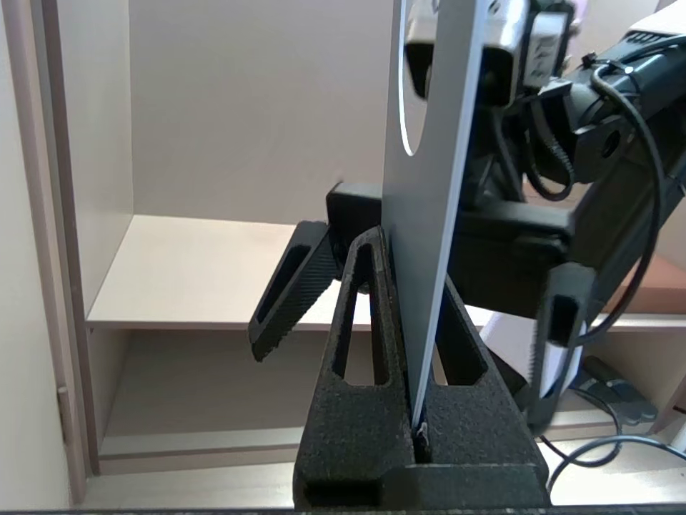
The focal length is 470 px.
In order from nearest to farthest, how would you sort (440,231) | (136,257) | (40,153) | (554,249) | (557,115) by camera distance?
(440,231) → (554,249) → (557,115) → (40,153) → (136,257)

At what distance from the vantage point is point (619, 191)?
35.9 centimetres

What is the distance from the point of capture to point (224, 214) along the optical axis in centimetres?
131.4

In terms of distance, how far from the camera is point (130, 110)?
1140 millimetres

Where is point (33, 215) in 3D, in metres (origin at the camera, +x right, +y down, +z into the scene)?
(-0.432, -0.058, 0.653)

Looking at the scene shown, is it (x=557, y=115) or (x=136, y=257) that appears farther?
(x=136, y=257)

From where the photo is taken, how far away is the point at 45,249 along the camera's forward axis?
68.2cm

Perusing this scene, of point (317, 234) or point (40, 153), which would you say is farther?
point (40, 153)

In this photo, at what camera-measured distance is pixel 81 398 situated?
2.875ft

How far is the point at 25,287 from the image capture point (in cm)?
63.4

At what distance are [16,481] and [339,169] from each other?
3.253ft

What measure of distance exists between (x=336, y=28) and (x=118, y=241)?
0.729 meters

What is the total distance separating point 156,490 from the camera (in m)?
0.988

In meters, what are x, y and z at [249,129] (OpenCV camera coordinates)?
(-0.242, -0.333, 1.223)

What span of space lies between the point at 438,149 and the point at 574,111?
0.236 meters

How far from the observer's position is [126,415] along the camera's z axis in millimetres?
1060

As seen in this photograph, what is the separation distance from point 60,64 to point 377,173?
0.854 meters

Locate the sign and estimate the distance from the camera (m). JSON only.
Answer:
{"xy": [429, 215], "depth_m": 0.086}
